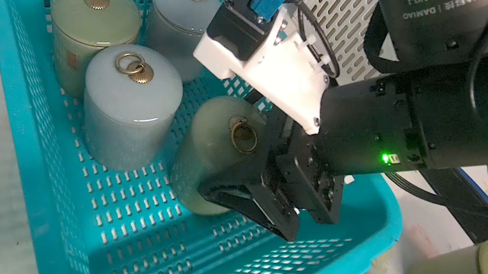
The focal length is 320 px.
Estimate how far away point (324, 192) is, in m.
0.187
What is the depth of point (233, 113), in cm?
26.5
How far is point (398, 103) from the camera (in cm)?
16.1
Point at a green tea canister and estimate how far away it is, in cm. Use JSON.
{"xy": [202, 145], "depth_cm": 25.3}
